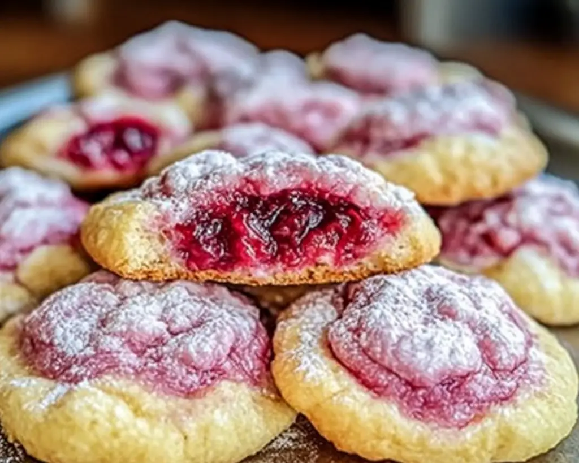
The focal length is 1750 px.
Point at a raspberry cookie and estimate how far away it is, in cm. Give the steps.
Position in the image: (261, 223)
Edges: (81, 228), (432, 223)
Apparent span = √((432 − 81)² + (228 − 223)²) = 351 px
True span ≈ 7.3 cm
Depth = focal length × true span ÷ apparent span = 1750 × 7.3 ÷ 351 = 36.4 cm
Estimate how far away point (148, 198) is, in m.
0.371
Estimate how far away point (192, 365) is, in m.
0.351
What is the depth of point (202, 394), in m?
0.350
